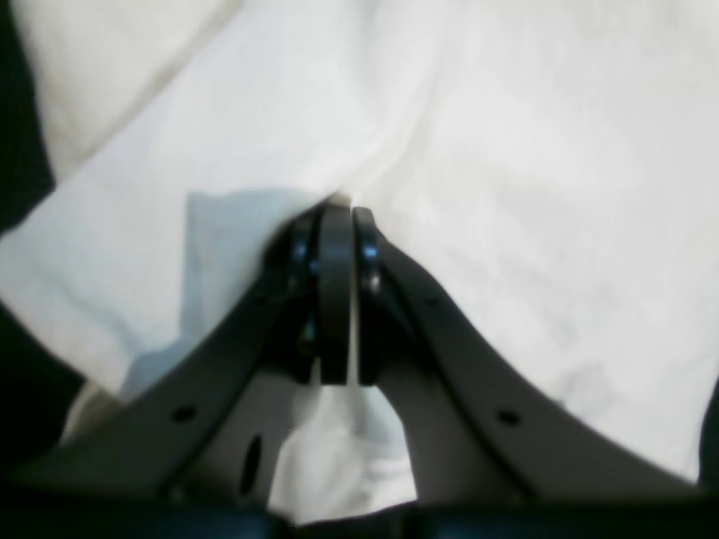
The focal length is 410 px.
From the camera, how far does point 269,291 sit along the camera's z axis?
0.088 metres

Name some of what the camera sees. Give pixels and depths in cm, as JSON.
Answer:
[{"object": "T-shirt", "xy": [538, 186], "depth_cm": 14.5}]

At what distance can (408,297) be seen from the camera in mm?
86

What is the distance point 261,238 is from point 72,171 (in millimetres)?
64

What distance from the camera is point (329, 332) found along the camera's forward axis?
0.297 feet

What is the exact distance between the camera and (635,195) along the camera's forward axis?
0.153m

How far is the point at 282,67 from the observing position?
0.120m

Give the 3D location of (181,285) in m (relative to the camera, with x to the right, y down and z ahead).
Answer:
(-0.059, 0.005, 0.135)

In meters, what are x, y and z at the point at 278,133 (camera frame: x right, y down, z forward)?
(-0.025, -0.041, 0.124)

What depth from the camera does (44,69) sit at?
0.119m

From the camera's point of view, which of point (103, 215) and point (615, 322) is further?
point (615, 322)

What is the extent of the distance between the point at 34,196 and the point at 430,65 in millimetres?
134

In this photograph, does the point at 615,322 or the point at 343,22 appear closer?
the point at 343,22

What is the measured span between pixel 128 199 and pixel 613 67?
164 millimetres

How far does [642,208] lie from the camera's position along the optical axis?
155mm

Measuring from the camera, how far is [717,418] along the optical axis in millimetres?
200

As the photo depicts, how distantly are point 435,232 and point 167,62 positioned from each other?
9.9 cm
